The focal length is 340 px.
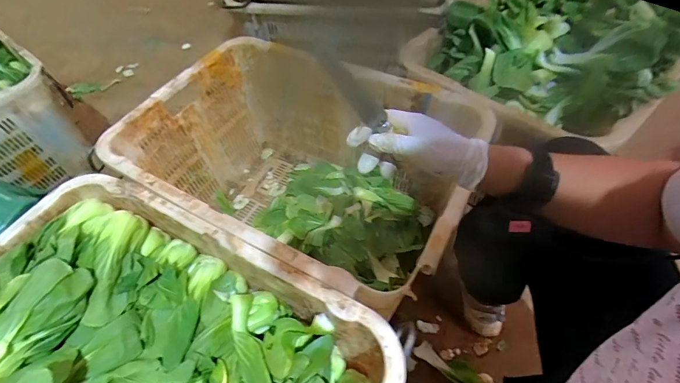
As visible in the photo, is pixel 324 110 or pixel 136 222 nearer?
pixel 136 222

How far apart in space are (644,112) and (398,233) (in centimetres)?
50.7

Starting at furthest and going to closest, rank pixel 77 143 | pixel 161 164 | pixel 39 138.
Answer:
pixel 77 143 → pixel 39 138 → pixel 161 164

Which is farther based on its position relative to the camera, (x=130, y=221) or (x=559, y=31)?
(x=559, y=31)

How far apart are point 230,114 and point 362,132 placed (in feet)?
2.132

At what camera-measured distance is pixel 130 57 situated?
4.515 ft

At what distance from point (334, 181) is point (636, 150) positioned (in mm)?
853

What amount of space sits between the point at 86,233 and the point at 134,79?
1.055 meters

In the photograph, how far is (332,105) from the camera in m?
0.882

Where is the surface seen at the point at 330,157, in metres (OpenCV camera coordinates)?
(-0.030, -0.100, 1.008)

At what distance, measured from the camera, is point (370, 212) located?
0.828 m

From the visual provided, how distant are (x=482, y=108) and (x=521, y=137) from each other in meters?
0.090

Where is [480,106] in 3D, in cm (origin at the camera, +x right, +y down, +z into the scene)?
(27.1, -16.4, 66.9)

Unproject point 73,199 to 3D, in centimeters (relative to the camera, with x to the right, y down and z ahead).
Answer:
(-48.5, 1.4, 60.1)

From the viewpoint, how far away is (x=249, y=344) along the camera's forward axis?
526mm

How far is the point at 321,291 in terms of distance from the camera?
1.498 feet

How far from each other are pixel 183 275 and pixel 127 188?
18.2cm

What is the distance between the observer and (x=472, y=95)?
2.229 feet

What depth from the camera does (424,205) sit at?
2.893 ft

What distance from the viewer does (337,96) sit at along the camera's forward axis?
2.831ft

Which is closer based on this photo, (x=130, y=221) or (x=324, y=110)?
(x=130, y=221)

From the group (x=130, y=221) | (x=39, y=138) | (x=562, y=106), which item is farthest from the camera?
(x=39, y=138)

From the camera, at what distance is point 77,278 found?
0.500m
